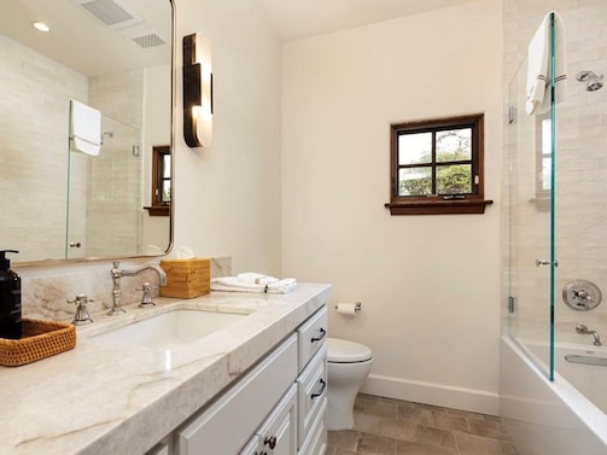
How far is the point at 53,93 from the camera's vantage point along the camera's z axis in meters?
0.95

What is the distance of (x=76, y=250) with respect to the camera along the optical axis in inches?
39.8

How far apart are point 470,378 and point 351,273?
3.27 feet

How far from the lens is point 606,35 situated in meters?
2.16

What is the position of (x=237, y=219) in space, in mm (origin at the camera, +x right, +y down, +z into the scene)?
(-404, -50, 2039)

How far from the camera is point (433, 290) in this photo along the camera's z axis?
2.40 meters

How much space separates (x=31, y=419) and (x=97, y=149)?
912 mm

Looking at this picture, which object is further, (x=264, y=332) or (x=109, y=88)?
(x=109, y=88)

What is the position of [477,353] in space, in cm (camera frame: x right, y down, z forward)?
(111, 81, 232)

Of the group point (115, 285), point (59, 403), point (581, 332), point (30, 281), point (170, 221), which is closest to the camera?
point (59, 403)

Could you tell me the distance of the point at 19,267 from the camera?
840 mm

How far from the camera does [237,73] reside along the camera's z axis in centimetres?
207

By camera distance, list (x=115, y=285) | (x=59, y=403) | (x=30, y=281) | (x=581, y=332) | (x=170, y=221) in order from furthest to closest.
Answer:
(x=581, y=332) > (x=170, y=221) > (x=115, y=285) > (x=30, y=281) > (x=59, y=403)

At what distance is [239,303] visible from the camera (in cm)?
124

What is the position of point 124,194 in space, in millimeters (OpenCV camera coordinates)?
(-667, -121, 1232)

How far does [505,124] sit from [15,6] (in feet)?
8.18

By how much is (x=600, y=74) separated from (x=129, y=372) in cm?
281

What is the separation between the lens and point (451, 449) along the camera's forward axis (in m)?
1.89

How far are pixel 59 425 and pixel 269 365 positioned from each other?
603 mm

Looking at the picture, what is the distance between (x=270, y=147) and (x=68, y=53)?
64.1 inches

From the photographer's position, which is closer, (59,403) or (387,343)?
(59,403)

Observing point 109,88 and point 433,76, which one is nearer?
point 109,88

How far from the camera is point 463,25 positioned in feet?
7.79
